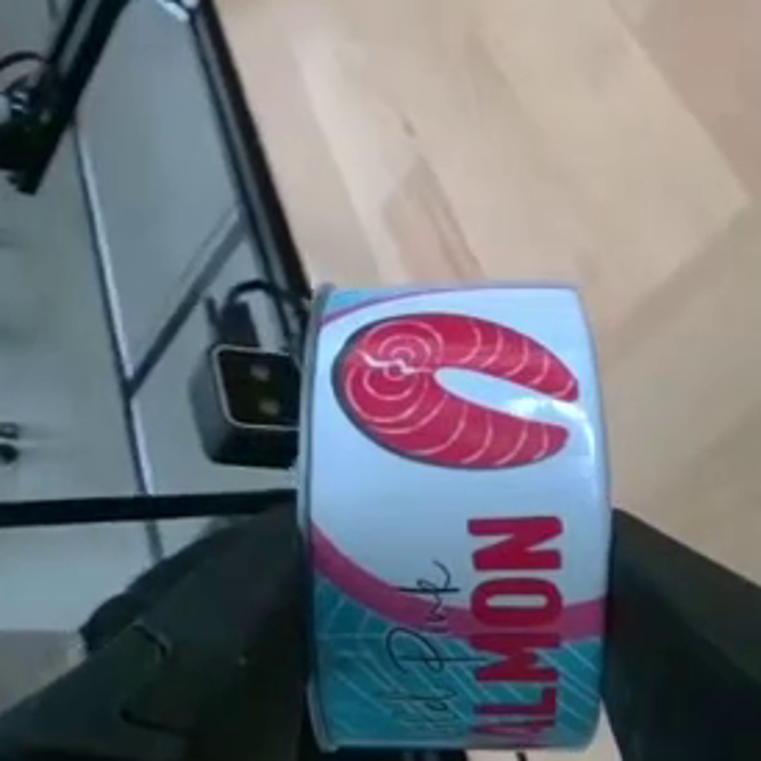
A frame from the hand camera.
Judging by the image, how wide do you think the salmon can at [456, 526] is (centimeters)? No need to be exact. 3
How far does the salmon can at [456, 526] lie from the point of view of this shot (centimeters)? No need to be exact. 9
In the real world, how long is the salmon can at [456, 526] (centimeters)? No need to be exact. 5
